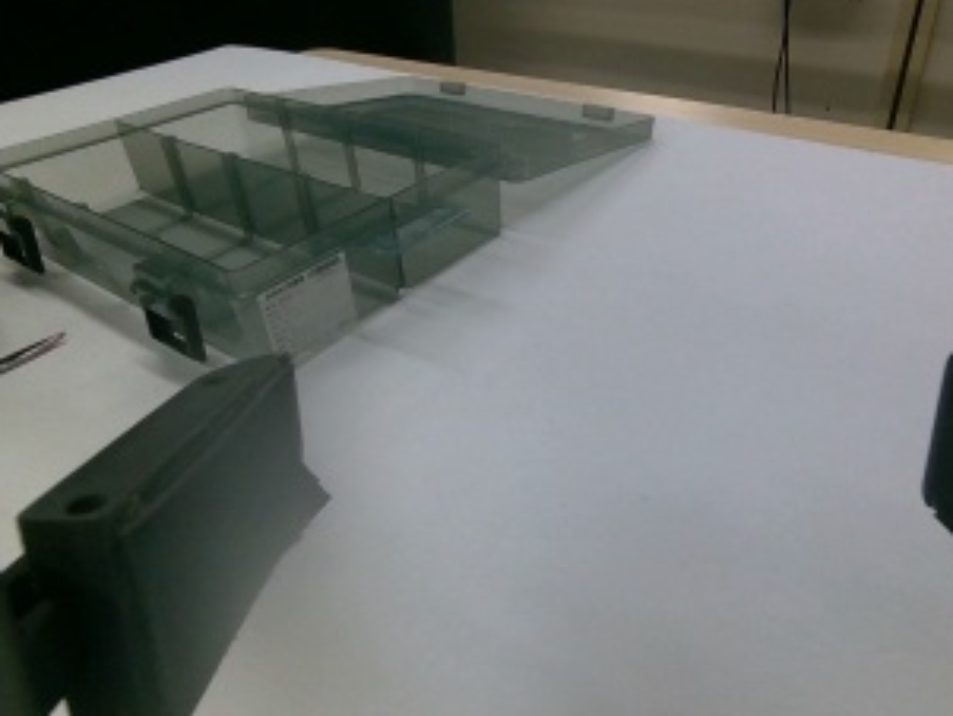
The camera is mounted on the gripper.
(1) Estimate the distance between the camera and the compartmented tray at (258, 210). Answer in a sentence.
Solution: Seen from the camera, the compartmented tray at (258, 210) lies at a depth of 29.9 centimeters.
(2) Would you say the white label at (308, 312) is wider than 2 centimeters?
Solution: Yes
